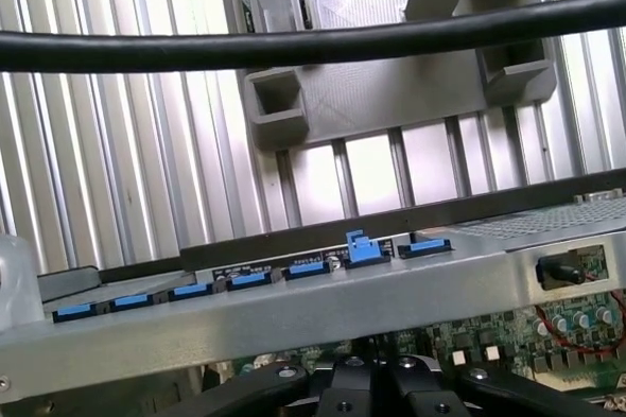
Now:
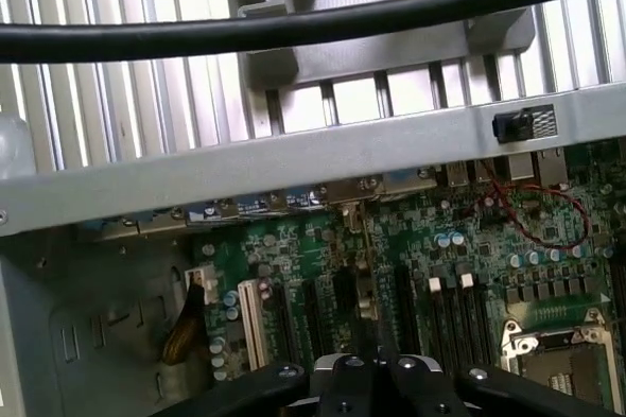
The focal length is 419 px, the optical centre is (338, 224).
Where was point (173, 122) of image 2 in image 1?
[181, 187]
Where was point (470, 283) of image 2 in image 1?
[496, 356]
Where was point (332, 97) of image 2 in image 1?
[345, 153]
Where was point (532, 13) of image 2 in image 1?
[553, 66]
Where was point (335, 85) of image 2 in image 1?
[348, 143]
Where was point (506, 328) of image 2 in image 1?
hidden
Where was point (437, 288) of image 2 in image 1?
[461, 361]
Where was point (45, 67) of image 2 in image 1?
[48, 134]
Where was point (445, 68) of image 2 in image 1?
[462, 122]
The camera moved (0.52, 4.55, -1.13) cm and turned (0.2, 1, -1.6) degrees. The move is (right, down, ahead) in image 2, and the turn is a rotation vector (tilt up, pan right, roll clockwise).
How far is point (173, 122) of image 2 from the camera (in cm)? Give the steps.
Match in image 1: (181, 187)
Lens distortion: small
Without the rotation = (181, 187) rotated by (-0.2, -1, 1.6) degrees = (174, 184)
Parallax in y = 184 - 122 = 62 px
Pixels from centre = 184 - 224 = -40 px
Depth = (focal length · move down - pixels from centre · move ahead) / parallax = (419 · 4.55 - (-40) · (-1.13)) / 62 = (1906.45 - 45.2) / 62 = 1861.25 / 62 = 30.0 cm
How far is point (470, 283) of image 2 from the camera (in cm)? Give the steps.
Match in image 1: (496, 356)
Lens distortion: small
Without the rotation = (496, 356) rotated by (-0.2, -1, 1.6) degrees = (484, 361)
Parallax in y = 361 - 283 = 78 px
Pixels from centre = 361 - 224 = 137 px
Depth = (focal length · move down - pixels from centre · move ahead) / parallax = (419 · 4.55 - 137 · (-1.13)) / 78 = (1906.45 - (-154.81)) / 78 = 2061.26 / 78 = 26.4 cm
